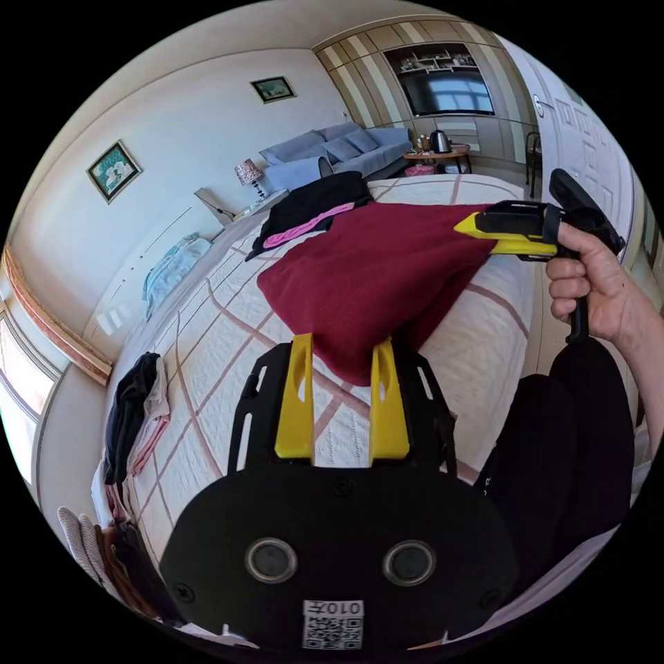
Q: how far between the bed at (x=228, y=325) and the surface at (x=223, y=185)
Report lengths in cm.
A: Around 221.1 centimetres.
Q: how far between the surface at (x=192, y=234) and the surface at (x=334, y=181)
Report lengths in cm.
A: Around 181.7 centimetres.
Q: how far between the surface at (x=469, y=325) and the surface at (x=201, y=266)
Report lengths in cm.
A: Around 133.8 centimetres.
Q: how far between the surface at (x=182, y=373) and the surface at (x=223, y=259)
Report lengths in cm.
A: Around 62.5 centimetres.
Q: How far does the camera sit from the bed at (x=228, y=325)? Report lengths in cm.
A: Looks like 38.1 centimetres.
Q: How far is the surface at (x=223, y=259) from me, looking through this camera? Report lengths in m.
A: Somewhere near 0.774 metres.
